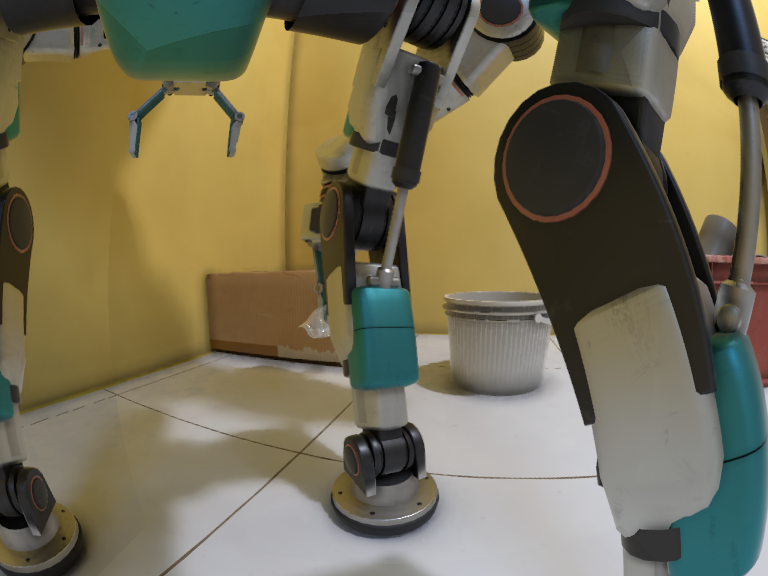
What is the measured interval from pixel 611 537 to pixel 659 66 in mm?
316

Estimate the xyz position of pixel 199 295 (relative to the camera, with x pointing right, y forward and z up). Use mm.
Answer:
(-463, 799, -19)

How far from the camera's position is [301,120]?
114.6 centimetres

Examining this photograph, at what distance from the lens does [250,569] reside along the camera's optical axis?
0.187 meters

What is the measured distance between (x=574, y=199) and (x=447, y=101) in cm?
39.7

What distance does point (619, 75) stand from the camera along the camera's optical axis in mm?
97

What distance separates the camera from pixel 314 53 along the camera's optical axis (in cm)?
111.5

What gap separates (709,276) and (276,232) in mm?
1167

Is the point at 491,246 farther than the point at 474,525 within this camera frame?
Yes

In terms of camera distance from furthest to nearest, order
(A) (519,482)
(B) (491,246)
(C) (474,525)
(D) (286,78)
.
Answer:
1. (D) (286,78)
2. (B) (491,246)
3. (A) (519,482)
4. (C) (474,525)

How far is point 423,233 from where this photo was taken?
1.056 meters

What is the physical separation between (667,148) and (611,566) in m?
1.178

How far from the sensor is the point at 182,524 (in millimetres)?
222

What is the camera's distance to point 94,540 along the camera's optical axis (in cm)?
16.6

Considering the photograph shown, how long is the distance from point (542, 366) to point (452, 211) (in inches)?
23.74

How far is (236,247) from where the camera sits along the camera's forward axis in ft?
3.084

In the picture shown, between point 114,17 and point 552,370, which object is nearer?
point 114,17

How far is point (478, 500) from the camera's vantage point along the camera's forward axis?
27.8cm

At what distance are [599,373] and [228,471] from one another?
37.0 cm

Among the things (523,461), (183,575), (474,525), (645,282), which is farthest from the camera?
(523,461)

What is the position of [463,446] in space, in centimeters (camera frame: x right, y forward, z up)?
(9.6, 38.6, -19.1)

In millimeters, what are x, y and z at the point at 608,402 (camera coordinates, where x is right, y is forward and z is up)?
(71, 91, -36)

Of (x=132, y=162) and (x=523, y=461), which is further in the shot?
(x=132, y=162)
